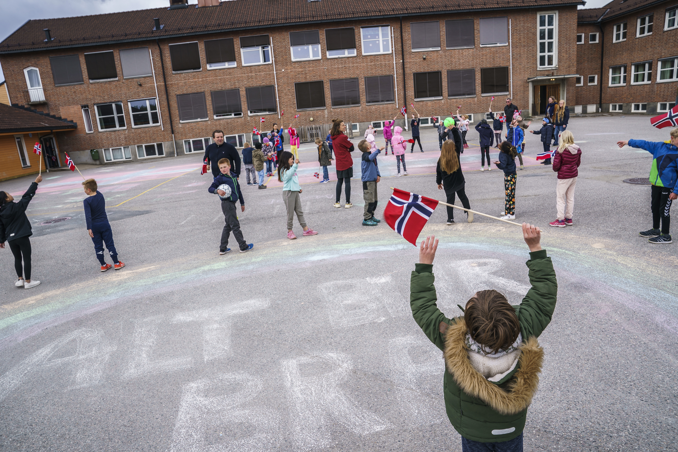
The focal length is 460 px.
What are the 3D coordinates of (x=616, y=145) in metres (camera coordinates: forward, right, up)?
(18.06, 11.01, 3.18)

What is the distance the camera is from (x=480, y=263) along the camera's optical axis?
23.9ft

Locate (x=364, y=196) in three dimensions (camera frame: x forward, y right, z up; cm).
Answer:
(989, 55, 65)

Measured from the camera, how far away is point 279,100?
3509 centimetres

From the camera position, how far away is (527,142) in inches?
866

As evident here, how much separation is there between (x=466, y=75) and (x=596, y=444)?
35.9 metres

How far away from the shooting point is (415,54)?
35000mm

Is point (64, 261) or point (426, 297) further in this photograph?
point (64, 261)

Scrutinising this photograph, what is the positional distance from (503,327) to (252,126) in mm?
35118

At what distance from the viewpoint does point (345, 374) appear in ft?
14.7

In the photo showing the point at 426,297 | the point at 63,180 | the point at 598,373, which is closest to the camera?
the point at 426,297

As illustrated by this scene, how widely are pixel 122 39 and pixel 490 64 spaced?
28.1 metres

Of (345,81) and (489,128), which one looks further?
(345,81)

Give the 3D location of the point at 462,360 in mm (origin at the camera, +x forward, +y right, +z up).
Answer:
(2275, 620, -671)

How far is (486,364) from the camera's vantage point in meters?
2.26

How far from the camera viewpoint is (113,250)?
852 centimetres

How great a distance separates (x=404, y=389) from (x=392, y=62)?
3396cm

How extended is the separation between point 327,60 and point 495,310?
35265 millimetres

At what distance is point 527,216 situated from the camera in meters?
9.67

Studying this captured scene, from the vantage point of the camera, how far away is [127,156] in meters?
35.8

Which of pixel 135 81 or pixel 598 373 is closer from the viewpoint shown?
pixel 598 373

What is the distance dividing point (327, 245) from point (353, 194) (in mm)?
5060

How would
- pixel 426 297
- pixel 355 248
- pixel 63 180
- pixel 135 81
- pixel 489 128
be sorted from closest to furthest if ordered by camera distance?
pixel 426 297
pixel 355 248
pixel 489 128
pixel 63 180
pixel 135 81
